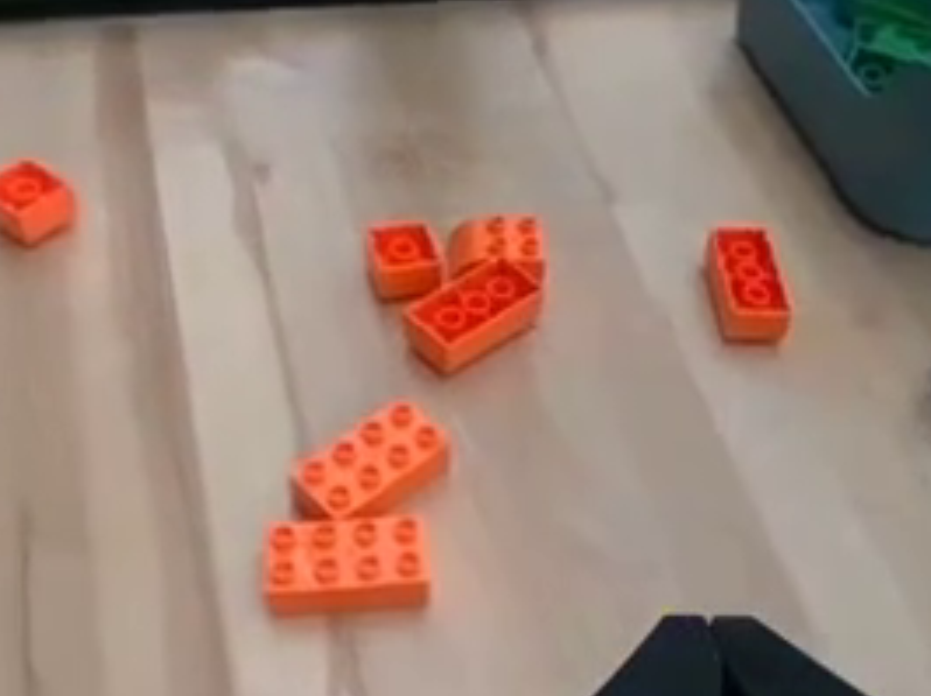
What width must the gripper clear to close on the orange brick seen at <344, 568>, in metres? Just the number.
0.035
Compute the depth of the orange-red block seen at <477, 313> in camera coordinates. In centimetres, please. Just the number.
54.1
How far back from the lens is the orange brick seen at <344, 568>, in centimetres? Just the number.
45.3
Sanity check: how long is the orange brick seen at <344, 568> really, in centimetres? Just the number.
6.4
